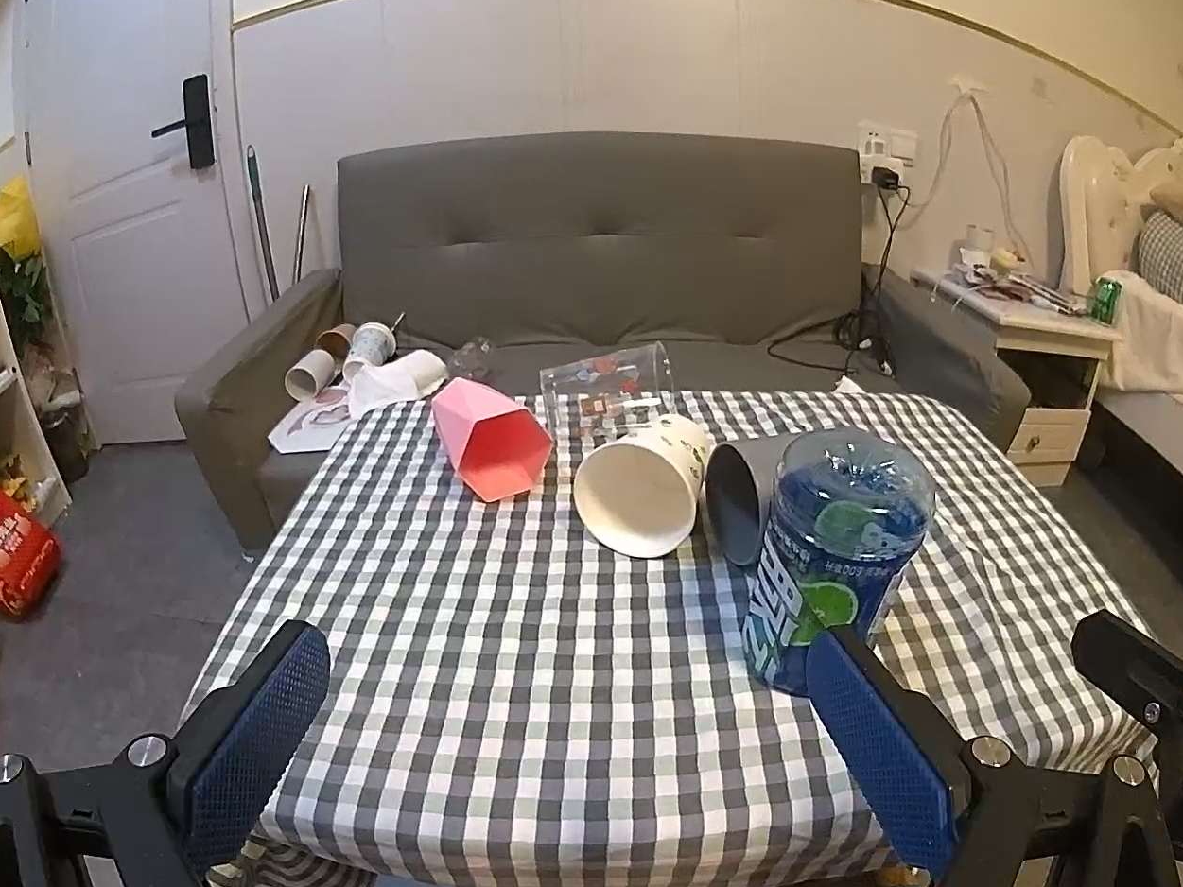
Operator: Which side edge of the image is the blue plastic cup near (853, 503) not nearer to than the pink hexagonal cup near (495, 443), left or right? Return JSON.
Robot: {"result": "left"}
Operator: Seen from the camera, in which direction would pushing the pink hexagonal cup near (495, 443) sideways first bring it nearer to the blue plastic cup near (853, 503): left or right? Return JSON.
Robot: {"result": "right"}
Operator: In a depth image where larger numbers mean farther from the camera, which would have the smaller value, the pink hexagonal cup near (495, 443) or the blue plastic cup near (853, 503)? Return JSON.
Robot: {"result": "the blue plastic cup"}
